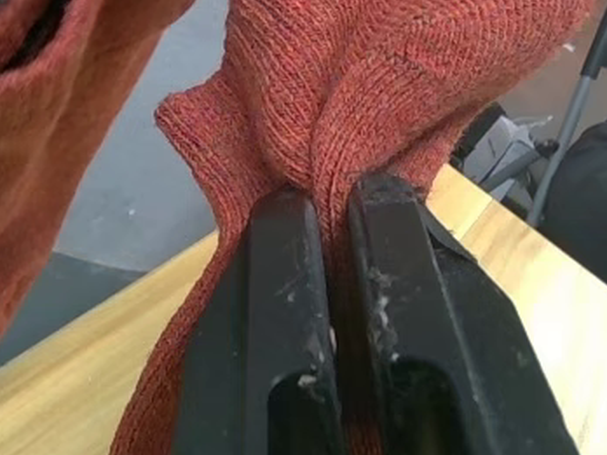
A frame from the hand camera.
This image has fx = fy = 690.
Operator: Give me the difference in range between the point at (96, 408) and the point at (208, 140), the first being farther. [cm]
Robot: 13.9 cm.
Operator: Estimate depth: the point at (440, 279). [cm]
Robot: 7.2 cm.
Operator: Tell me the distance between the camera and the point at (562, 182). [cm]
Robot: 102.0 cm.
